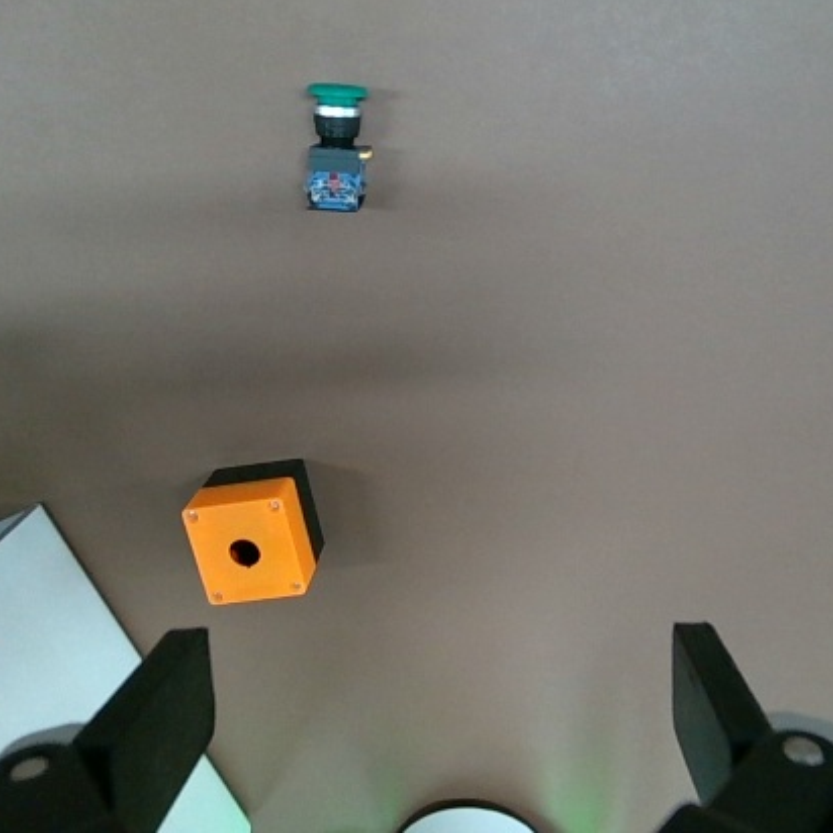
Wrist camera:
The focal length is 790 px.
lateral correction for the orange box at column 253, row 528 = Left.
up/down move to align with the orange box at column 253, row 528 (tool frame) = 0.106 metres down.
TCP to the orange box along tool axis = 0.368 metres.
